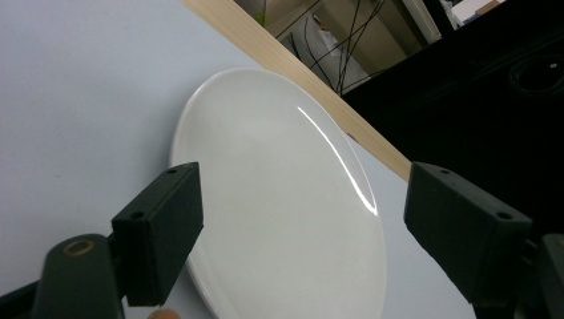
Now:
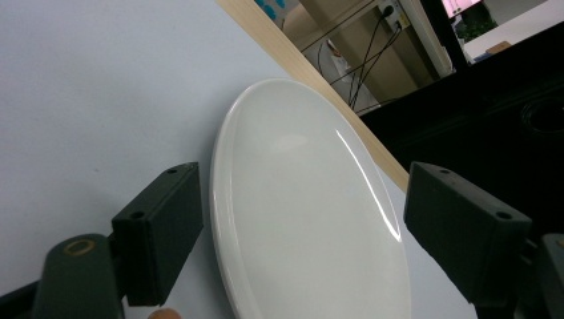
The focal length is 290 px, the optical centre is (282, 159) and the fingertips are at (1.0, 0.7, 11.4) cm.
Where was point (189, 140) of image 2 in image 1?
[148, 137]
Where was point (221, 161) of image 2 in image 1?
[178, 157]
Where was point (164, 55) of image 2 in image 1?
[119, 55]
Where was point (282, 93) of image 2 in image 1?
[247, 81]
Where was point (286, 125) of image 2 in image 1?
[254, 113]
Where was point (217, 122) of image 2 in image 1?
[175, 117]
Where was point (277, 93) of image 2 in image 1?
[241, 82]
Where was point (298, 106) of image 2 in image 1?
[266, 92]
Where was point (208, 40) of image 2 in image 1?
[166, 36]
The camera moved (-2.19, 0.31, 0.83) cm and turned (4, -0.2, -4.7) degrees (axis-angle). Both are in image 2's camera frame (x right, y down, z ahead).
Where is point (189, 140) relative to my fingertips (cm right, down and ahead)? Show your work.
Match in image 1: (148, 137)
Lens distortion: small
Corrected for the turn = (148, 137) rotated by (-4, 0.2, 4.7) degrees = (151, 146)
Parallax in x = 151 − 189 = -38 px
Pixels from centre = 151 − 282 = -131 px
Depth = (focal length × move right − pixels from centre × move ahead) ÷ parallax = (290 × (-2.19) − (-131) × 0.83) ÷ (-38) = (-635.1 − (-108.73)) ÷ (-38) = -526.37 ÷ (-38) = 13.9 cm
Right of the camera = (x − centre x) × depth ÷ focal length = (189 − 282) × 13.9 ÷ 290 = -4.5 cm
Down from the camera = (y − centre y) × depth ÷ focal length = (140 − 159) × 13.9 ÷ 290 = -0.9 cm
Offset = (right, down, depth) − fingertips = (-4.5, -0.9, 13.9) − (1.0, 0.7, 11.4) = (-5.5, -1.6, 2.5) cm
Would the fingertips close on that exact spot? no
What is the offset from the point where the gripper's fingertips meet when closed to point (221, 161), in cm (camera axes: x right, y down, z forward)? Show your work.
Match in image 1: (178, 157)
Lens distortion: small
Corrected for the turn = (178, 157) rotated by (-4, 0.2, 4.7) degrees = (179, 169)
Parallax in x = 179 − 221 = -42 px
Pixels from centre = 179 − 282 = -103 px
Depth = (focal length × move right − pixels from centre × move ahead) ÷ parallax = (290 × (-2.19) − (-103) × 0.83) ÷ (-42) = (-635.1 − (-85.49)) ÷ (-42) = -549.61 ÷ (-42) = 13.1 cm
Right of the camera = (x − centre x) × depth ÷ focal length = (221 − 282) × 13.1 ÷ 290 = -2.8 cm
Down from the camera = (y − centre y) × depth ÷ focal length = (161 − 159) × 13.1 ÷ 290 = 0.1 cm
Offset = (right, down, depth) − fingertips = (-2.8, 0.1, 13.1) − (1.0, 0.7, 11.4) = (-3.8, -0.6, 1.7) cm
Would the fingertips close on that exact spot? no
